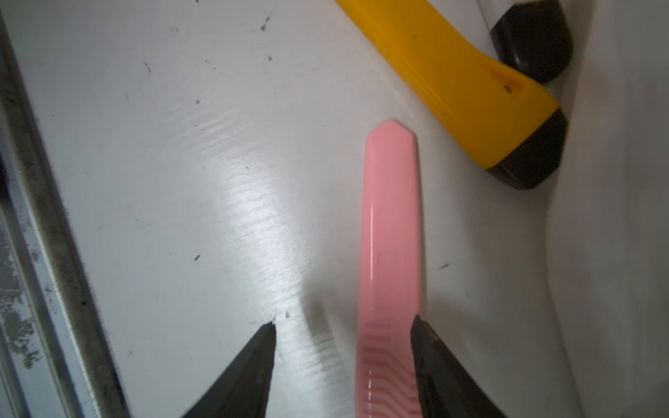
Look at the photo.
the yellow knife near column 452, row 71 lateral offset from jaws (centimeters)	4.7 right
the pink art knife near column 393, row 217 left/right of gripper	right
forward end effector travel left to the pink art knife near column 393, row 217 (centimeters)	3.4
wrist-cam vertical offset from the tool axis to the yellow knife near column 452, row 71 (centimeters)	9.1 up
